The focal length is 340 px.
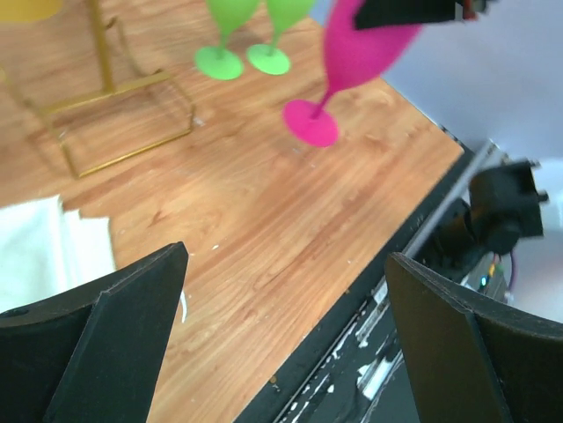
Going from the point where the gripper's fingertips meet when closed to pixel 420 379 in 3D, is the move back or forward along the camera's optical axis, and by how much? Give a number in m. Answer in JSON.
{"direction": "back", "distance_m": 0.040}

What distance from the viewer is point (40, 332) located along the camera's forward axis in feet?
0.206

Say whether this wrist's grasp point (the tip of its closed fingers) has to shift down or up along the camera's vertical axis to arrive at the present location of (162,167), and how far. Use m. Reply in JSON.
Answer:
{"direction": "up", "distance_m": 0.074}

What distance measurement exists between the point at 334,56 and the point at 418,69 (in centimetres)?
44.4

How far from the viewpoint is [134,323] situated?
0.332 feet

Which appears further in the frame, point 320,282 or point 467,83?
point 467,83

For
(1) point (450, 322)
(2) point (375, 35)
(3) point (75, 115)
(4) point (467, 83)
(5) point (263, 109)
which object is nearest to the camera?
(1) point (450, 322)

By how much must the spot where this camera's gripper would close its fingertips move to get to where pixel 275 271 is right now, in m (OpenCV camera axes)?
(-0.012, 0.046, 0.238)

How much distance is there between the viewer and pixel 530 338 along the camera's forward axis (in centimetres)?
6.1

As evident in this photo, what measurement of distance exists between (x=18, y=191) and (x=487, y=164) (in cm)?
71.1

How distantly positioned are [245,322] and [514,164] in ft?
1.126

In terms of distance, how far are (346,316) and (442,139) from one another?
40.3 cm

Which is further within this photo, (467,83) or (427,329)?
(467,83)

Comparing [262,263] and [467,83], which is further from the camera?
[467,83]

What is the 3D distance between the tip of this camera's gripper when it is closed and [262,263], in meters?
0.242

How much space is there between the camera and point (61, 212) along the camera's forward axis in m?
0.325

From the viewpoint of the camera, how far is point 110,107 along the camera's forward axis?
0.426 meters

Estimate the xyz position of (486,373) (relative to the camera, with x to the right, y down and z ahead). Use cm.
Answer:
(4.3, 3.4, 7.4)

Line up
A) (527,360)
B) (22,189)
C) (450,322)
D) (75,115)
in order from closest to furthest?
1. (527,360)
2. (450,322)
3. (22,189)
4. (75,115)

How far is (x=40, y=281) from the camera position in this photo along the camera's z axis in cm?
28.9

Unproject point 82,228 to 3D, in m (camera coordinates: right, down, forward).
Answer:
(-0.199, 0.014, 0.332)

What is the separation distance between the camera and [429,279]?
0.108 m

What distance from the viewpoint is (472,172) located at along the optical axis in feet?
1.995

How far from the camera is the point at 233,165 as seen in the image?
1.451ft

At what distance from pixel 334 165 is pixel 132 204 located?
277 mm

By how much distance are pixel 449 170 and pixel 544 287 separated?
0.229 meters

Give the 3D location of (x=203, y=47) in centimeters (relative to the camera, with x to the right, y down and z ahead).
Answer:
(-13.1, -26.2, 53.5)
